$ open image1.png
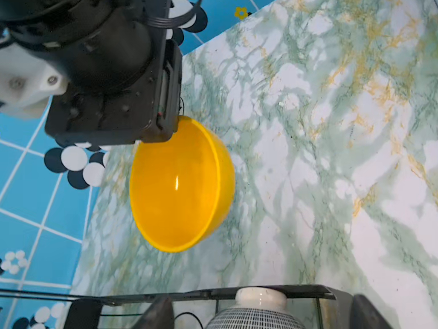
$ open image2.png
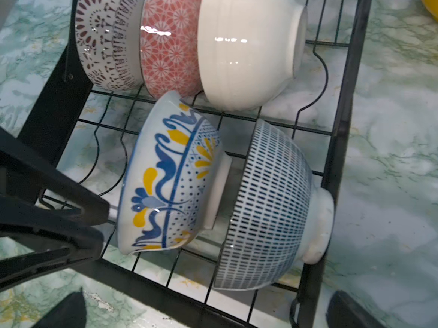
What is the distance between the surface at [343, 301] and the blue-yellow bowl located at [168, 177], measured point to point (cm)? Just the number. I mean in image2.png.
9.8
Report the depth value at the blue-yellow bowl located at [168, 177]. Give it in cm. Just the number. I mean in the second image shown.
14.6
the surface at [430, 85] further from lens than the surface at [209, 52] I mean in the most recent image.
Yes.
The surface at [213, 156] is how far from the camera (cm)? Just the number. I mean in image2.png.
16.6
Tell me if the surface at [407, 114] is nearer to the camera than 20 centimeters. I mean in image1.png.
No.
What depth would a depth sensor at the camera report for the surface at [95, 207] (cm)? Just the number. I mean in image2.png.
15.6
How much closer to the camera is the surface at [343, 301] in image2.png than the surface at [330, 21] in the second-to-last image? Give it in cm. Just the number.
32.9
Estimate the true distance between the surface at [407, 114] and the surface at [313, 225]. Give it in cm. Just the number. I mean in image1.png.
15.7
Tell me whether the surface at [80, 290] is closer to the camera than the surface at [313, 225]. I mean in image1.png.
No.
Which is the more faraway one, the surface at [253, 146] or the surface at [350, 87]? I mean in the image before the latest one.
surface at [253, 146]
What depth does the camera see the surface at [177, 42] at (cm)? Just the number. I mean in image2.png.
19.8
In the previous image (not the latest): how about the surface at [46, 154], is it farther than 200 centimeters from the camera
No.
